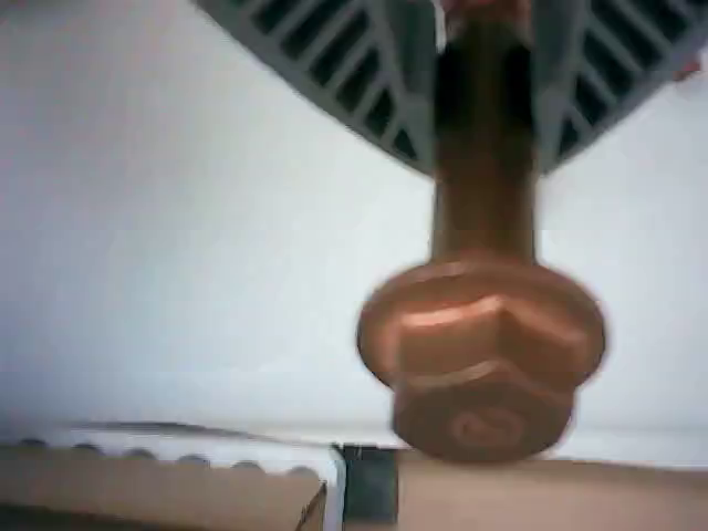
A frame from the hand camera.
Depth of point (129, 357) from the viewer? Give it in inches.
11.0 inches or so.
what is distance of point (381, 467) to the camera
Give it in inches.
The depth is 11.1 inches.
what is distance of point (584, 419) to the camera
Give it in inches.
Approximately 11.3 inches.
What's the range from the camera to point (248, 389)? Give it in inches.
Roughly 11.1 inches from the viewpoint.
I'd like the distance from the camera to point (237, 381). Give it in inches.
Roughly 11.1 inches from the viewpoint.
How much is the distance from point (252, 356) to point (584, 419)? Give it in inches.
roughly 7.5 inches
